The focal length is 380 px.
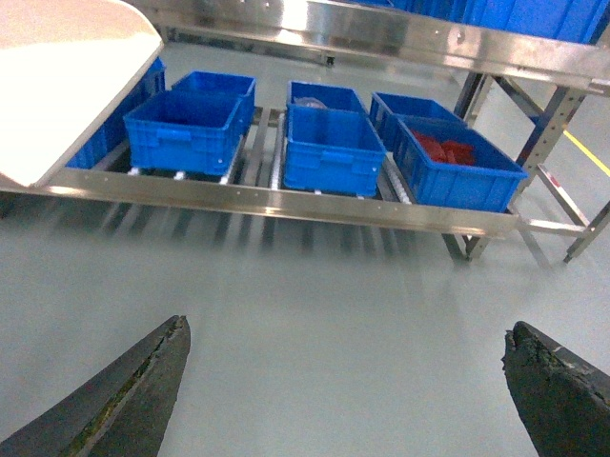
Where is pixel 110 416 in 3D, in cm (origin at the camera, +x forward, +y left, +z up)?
(6.8, 3.6, -3.2)

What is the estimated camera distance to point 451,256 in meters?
1.652

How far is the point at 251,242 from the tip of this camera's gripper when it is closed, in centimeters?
149.2

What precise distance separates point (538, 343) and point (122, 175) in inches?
51.20

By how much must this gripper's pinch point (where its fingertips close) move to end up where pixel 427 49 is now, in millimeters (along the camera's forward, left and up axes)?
(836, -281, 484)

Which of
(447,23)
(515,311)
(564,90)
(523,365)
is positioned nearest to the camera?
(523,365)

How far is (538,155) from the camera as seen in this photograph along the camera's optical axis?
4.344ft

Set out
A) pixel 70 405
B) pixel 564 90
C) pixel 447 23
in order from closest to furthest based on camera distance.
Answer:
1. pixel 70 405
2. pixel 447 23
3. pixel 564 90

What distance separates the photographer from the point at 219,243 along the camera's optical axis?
154.7 cm

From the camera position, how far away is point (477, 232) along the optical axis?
4.485 ft

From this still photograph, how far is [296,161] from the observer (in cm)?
124.7

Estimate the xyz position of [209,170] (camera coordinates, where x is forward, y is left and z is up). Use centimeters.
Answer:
(130.4, 34.3, 22.2)

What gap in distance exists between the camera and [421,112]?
1.960m

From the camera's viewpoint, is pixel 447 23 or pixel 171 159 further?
pixel 171 159

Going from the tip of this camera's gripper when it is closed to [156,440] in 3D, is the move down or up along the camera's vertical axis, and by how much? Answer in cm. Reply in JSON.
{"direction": "down", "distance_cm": 2.3}

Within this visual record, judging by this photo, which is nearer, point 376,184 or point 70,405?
point 70,405

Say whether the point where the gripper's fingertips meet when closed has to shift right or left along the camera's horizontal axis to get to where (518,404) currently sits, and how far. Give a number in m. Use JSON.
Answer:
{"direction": "right", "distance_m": 0.055}

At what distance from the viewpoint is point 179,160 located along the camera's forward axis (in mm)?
1278

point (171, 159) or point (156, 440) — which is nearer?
point (156, 440)

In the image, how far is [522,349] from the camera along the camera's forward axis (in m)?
0.091

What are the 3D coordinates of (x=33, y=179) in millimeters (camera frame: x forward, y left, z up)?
(213, 154, 32)

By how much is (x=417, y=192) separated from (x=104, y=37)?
1139 millimetres

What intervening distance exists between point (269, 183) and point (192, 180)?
27.1 cm

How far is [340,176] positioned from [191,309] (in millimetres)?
676

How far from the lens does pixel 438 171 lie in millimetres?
1249

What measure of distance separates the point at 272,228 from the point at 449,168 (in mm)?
765

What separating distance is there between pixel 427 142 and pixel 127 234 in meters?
1.269
